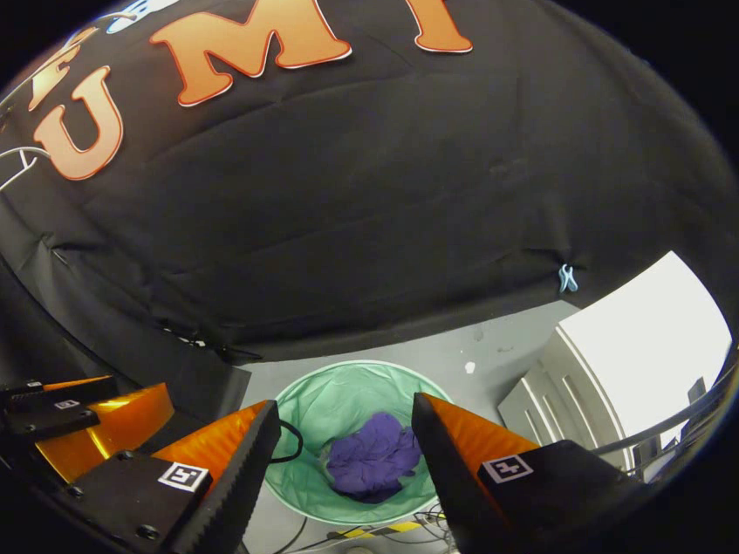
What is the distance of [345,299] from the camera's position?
896 mm

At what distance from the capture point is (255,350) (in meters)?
1.107

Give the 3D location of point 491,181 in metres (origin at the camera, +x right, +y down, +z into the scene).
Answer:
(0.329, -0.284, 0.652)

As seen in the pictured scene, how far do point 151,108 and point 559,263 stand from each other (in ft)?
4.422

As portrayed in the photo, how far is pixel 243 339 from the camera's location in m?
0.994

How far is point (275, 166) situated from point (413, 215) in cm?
36.5

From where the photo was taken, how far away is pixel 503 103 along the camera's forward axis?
497 mm

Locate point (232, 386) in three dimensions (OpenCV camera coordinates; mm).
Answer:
(-614, 566, 1073)

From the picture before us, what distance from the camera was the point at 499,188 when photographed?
66.8 centimetres

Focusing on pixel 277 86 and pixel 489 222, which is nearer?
pixel 277 86

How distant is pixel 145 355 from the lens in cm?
75.3

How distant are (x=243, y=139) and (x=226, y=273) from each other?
0.429 meters

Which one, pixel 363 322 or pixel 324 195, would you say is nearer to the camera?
pixel 324 195

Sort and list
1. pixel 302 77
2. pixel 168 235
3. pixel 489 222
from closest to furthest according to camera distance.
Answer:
pixel 302 77, pixel 168 235, pixel 489 222

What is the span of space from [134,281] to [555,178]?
131.9 centimetres

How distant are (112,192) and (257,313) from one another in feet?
2.081

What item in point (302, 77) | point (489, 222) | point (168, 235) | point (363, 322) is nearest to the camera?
point (302, 77)

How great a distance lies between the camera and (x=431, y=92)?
47.2cm

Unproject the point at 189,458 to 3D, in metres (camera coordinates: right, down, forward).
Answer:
(-0.065, 0.078, 0.067)

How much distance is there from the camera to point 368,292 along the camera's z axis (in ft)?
2.914

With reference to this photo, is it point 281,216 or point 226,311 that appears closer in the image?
point 281,216

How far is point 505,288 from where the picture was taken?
0.973m

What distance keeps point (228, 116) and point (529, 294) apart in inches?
45.84
